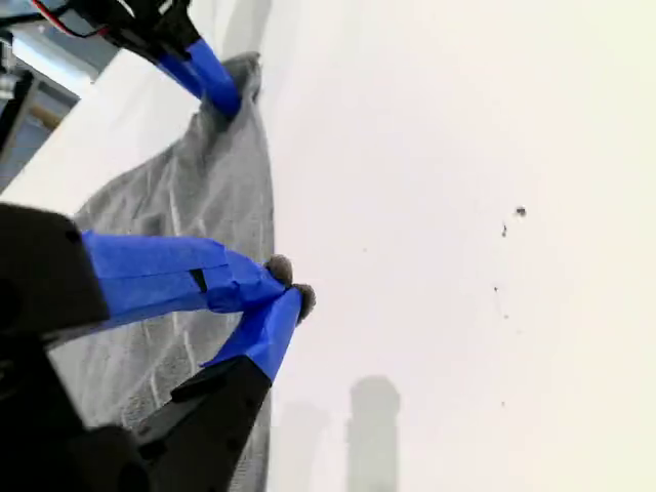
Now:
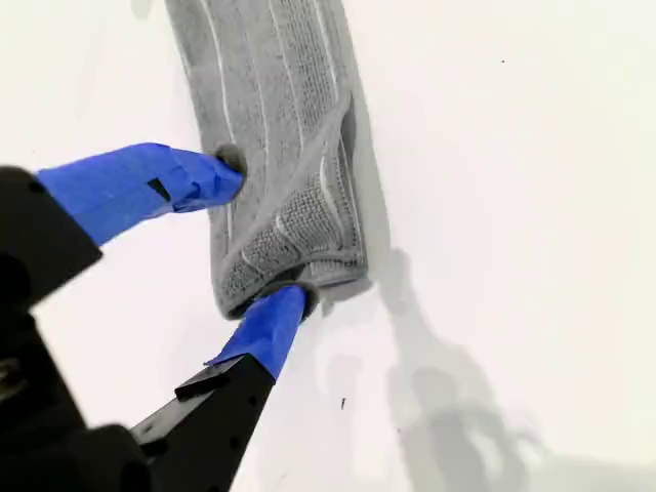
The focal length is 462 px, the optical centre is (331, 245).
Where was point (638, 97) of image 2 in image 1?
[436, 280]
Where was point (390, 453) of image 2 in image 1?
out of view
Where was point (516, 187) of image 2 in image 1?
[344, 337]
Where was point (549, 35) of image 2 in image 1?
[389, 219]
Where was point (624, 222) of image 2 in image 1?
[411, 385]
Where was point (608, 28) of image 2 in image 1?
[426, 222]
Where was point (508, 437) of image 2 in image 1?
out of view
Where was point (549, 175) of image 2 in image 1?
[368, 332]
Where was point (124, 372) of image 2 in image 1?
out of view
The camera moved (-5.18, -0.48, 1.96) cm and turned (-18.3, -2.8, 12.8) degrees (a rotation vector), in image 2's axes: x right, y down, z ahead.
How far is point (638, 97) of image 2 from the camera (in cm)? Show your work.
Match in image 1: (436, 280)
Lens distortion: small
Corrected for the turn = (436, 280) rotated by (18.3, 2.8, -12.8) degrees = (453, 102)
Disparity in x = 453 - 638 = -185 px
Pixels from centre = 453 - 331 = 122 px
Depth = (focal length · move right - pixels from centre · move ahead) / disparity = (462 · (-5.18) - 122 · 1.96) / (-185) = (-2393.16 - 239.12) / (-185) = -2632.28 / (-185) = 14.2 cm
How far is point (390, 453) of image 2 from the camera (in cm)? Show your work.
Match in image 1: out of view, so can't triangulate
Depth ≈ 21.2 cm
